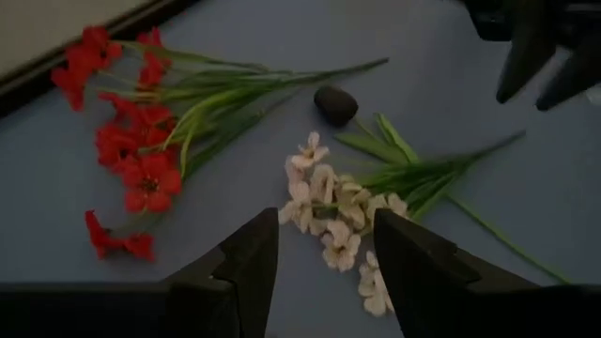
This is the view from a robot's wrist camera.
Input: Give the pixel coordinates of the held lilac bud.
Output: not in this picture
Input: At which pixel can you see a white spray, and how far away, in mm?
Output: (x=339, y=218), 247 millimeters
